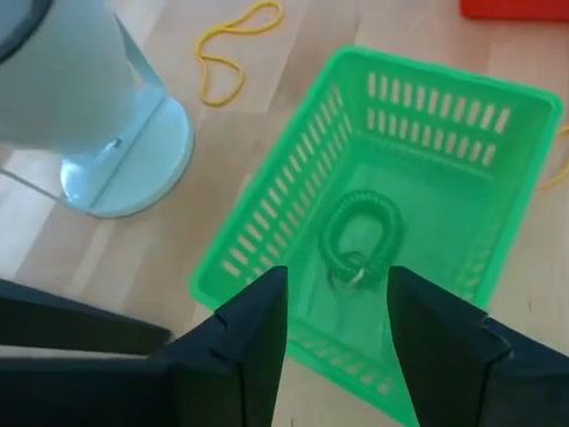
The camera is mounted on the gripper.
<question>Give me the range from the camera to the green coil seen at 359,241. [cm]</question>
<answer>Around 21.3 cm.</answer>
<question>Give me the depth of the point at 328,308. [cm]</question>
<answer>Maybe 20.5 cm.</answer>
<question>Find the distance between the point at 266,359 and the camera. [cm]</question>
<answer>Estimated at 7.4 cm.</answer>
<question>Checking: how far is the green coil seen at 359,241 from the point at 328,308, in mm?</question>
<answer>Roughly 41 mm in a straight line.</answer>
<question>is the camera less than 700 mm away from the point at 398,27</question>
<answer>Yes.</answer>
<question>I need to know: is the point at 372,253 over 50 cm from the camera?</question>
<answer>No.</answer>
